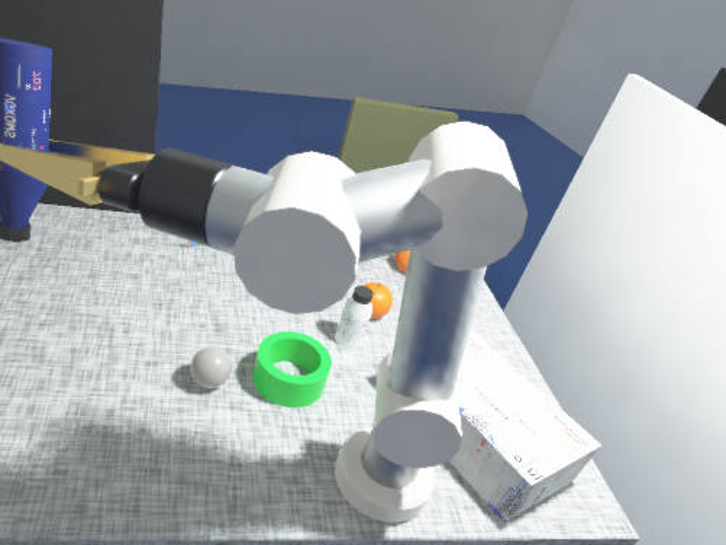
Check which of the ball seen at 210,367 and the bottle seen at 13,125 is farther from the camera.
The ball
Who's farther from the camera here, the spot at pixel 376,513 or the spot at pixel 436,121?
The spot at pixel 436,121
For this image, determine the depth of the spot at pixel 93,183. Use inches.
~17.9 inches
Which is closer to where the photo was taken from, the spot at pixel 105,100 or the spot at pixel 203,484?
The spot at pixel 203,484
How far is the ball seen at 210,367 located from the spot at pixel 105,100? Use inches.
~60.8 inches
